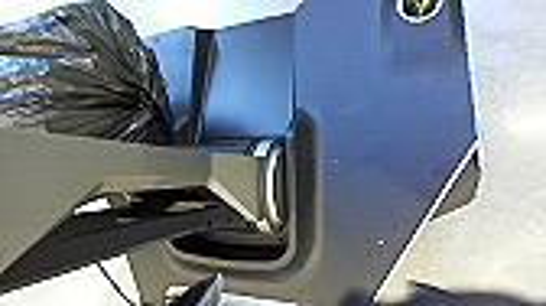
### Depth reading at the spot at pixel 349,27? Report lengths in centimeters. Round it.
41 centimeters

### What's the camera depth reading for the spot at pixel 440,60? Report lengths in centimeters. Round it.
36 centimeters

### Need the closer of the spot at pixel 53,79 and the spot at pixel 303,43 to the camera.
the spot at pixel 53,79

### the depth at the spot at pixel 310,141? Report lengths in centimeters. Round it.
40 centimeters

### Need depth of the spot at pixel 53,105 from the camera. Report lengths in centimeters. Round it.
29 centimeters

### Depth of the spot at pixel 515,37 from the viewer? Report lengths in centimeters. Round it.
58 centimeters

